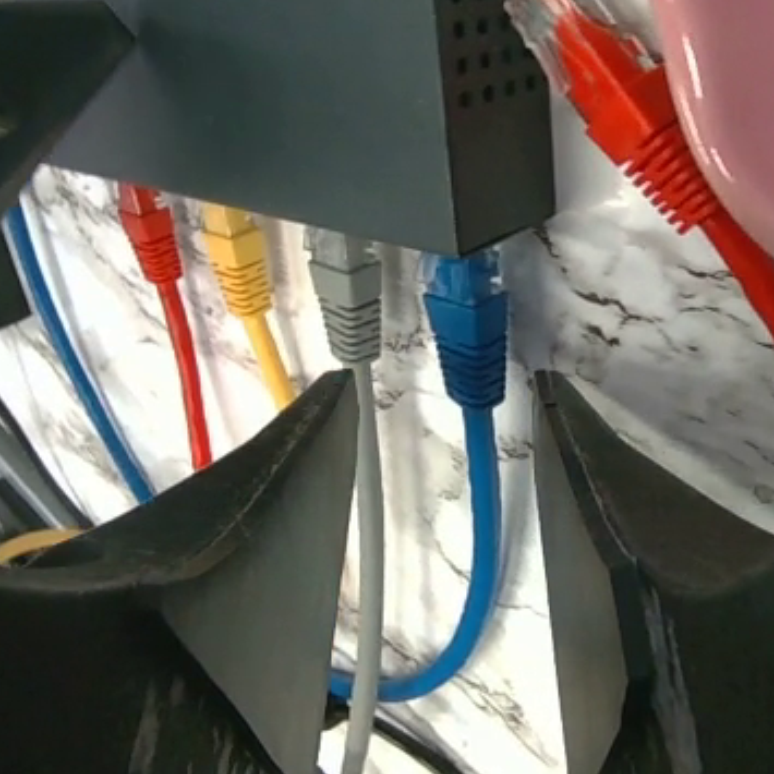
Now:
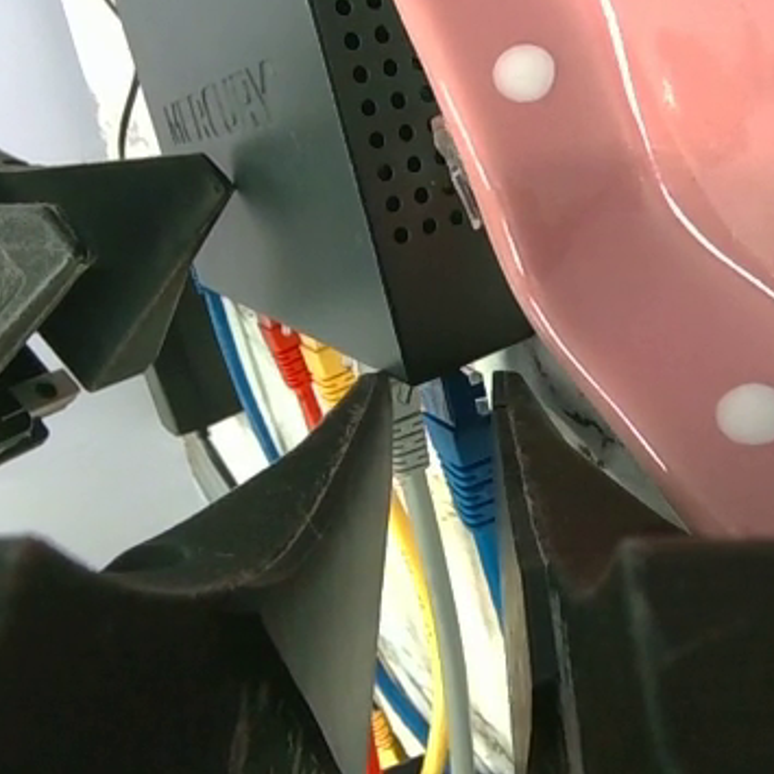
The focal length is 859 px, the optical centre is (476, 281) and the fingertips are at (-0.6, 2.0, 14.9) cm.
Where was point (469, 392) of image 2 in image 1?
[486, 272]
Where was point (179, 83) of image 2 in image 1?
out of view
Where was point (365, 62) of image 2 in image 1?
out of view
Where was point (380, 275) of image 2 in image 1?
[445, 142]
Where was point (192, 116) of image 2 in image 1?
out of view
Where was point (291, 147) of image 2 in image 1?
out of view
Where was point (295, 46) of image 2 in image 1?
out of view
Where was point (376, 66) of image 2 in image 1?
out of view
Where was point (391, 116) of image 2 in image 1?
out of view
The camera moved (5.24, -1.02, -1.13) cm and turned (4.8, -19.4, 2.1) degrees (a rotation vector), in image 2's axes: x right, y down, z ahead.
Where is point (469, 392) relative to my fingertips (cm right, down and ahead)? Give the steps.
In image 1: (486, 272)
Lens distortion: small
With the camera's turn undone = (486, 272) rotated by (-4.8, 19.4, -2.1) degrees = (791, 341)
Disparity in x = 791 - 469 = 322 px
Pixels from centre = 791 - 476 = 315 px
Depth = (focal length * move right - pixels from centre * move ahead) / disparity = (859 * 5.24 - 315 * (-1.13)) / 322 = (4501.16 - (-355.95)) / 322 = 4857.11 / 322 = 15.1 cm
Right of the camera = (x - centre x) * depth / focal length = (469 - 476) * 15.1 / 859 = -0.1 cm
Down from the camera = (y - centre y) * depth / focal length = (392 - 281) * 15.1 / 859 = 2.0 cm
Offset = (right, down, depth) - fingertips = (-0.1, 2.0, 15.1) - (-0.6, 2.0, 14.9) = (0.5, 0.0, 0.2) cm
Between the fingers? yes
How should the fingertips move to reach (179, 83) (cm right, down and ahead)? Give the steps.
In image 1: out of view, so can't triangulate
Depth by eye ≈ 21.0 cm
Right of the camera = (x - centre x) * depth / focal length = (179 - 476) * 21.0 / 859 = -7.3 cm
Down from the camera = (y - centre y) * depth / focal length = (83 - 281) * 21.0 / 859 = -4.8 cm
Offset = (right, down, depth) - fingertips = (-7.3, -4.8, 21.0) - (-0.6, 2.0, 14.9) = (-6.7, -6.8, 6.1) cm
Between the fingers? no
